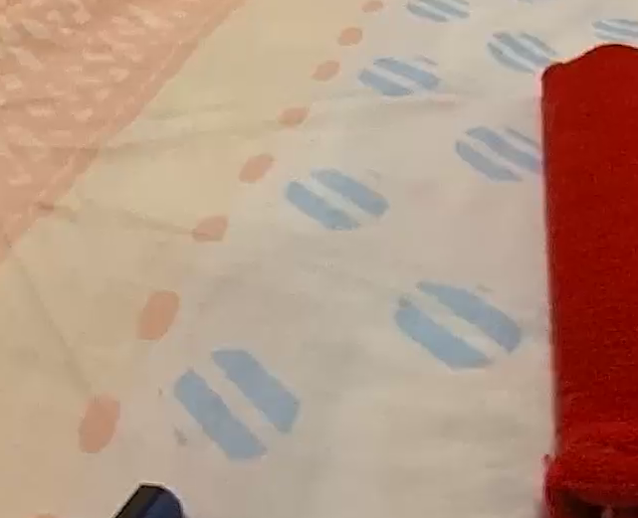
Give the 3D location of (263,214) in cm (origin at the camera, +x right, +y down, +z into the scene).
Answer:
(-1.6, -1.3, 17.7)

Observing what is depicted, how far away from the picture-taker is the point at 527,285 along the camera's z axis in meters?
0.149

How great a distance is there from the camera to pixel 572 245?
0.423 ft

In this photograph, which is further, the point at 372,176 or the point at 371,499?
the point at 372,176

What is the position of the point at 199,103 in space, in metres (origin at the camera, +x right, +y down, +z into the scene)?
(-0.046, -0.059, 0.224)

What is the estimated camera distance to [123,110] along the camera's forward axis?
228 mm

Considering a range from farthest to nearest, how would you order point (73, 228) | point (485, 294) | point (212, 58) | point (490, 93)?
point (212, 58) > point (490, 93) > point (73, 228) > point (485, 294)

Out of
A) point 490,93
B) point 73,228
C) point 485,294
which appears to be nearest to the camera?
point 485,294

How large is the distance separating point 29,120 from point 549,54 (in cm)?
21.6

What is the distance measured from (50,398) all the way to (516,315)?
11.8cm

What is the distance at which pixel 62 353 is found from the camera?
149mm

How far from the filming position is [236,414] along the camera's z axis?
13.2 cm

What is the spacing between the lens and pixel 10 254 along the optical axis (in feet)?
0.583

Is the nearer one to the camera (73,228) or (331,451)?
(331,451)

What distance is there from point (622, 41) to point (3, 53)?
0.964 feet

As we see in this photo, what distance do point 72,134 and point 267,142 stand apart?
0.081m

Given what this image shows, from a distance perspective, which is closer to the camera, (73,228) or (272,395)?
(272,395)

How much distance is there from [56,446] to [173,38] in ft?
0.648

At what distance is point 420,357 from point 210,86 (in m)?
0.148

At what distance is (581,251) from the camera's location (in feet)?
0.414

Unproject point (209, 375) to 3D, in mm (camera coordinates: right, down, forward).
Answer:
(-26, 27, 140)

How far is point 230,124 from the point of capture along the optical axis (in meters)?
0.212

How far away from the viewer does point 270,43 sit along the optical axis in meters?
0.252
